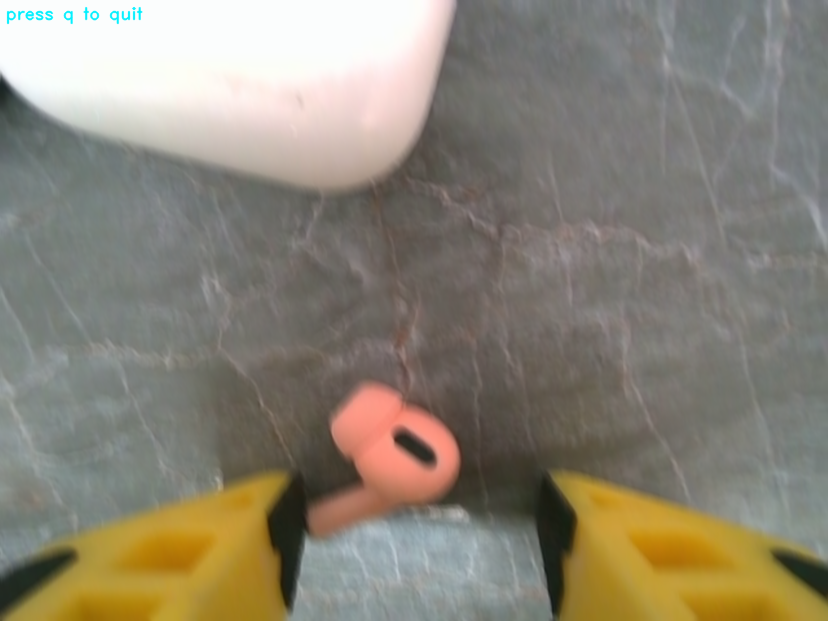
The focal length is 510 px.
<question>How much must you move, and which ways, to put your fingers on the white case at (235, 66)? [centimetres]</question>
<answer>It's 2.2 cm to the left, 7.2 cm up and 0.2 cm back.</answer>
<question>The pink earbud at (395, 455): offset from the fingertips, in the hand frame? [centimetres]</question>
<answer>Shift 0.4 cm to the left, 1.7 cm up and 0.8 cm back.</answer>
